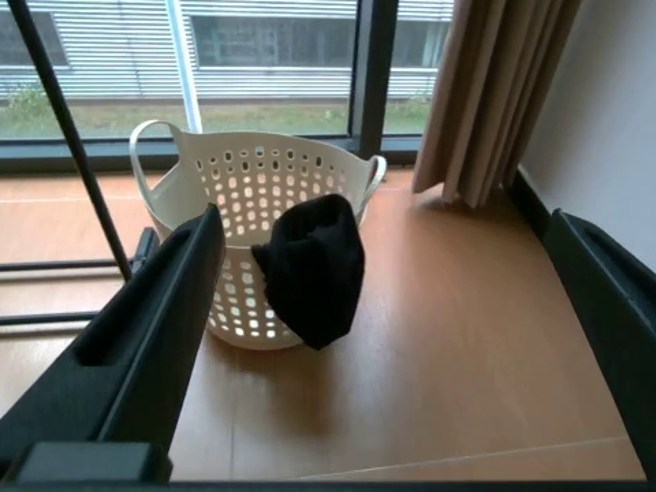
In this photo, does point [603, 216] lie less than 0.45 m from the point the shot was taken from? Reply YES or NO.
NO
How distant is point [282, 118] from point [6, 264], in metres?
0.785 m
Estimate depth: point [283, 328]. Use metres.
0.796 m
Say how far point [49, 235] is from point [507, 245]. Use metres.
1.055 m
i need the depth for point [49, 235]
Use metres.
1.010 m
